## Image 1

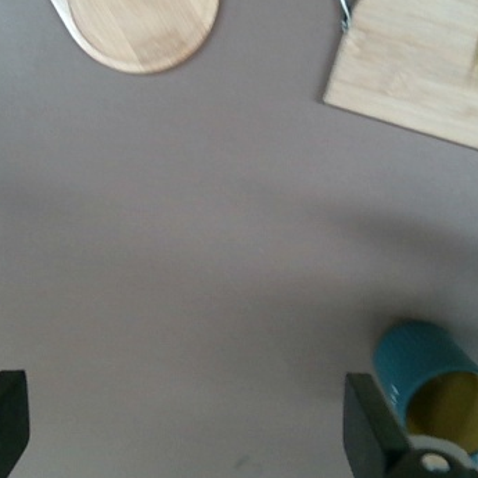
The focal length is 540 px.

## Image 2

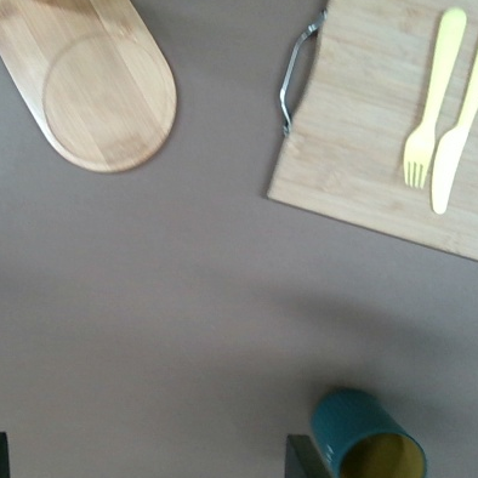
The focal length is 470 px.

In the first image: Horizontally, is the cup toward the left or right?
Right
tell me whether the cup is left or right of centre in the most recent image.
Right
